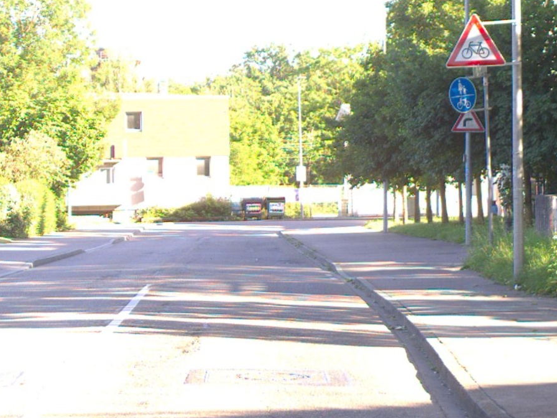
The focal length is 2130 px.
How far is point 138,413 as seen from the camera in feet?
50.0

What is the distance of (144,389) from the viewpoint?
660 inches

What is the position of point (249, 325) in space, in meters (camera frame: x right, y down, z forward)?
(-0.33, 1.32, 24.44)

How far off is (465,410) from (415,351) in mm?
5570

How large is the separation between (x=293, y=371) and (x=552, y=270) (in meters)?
11.3

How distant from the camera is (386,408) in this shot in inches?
618

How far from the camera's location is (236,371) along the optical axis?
728 inches

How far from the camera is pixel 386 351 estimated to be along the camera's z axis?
69.7ft

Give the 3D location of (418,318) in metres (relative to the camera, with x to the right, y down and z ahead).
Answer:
(1.68, 1.31, 25.69)

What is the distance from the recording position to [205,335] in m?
22.8

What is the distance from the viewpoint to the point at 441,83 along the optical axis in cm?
5510

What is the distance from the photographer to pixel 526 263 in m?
33.1

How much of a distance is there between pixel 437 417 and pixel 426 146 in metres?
49.0

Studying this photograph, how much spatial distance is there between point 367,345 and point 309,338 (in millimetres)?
1017

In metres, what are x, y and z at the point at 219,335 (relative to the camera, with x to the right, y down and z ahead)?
(-0.63, 1.35, 22.85)

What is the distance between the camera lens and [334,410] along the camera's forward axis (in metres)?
15.5
